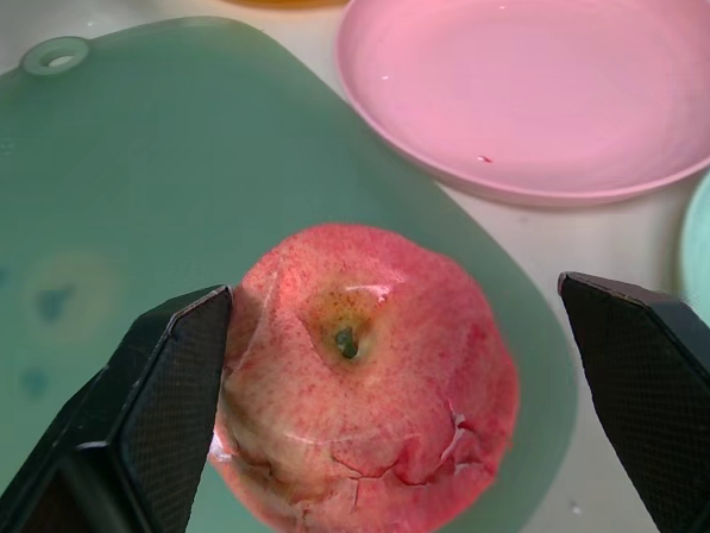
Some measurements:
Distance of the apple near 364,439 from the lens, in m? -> 0.089 m
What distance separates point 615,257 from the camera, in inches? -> 7.5 in
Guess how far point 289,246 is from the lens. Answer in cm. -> 11.0 cm
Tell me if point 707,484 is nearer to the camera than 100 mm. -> yes
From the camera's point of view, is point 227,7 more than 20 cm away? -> yes
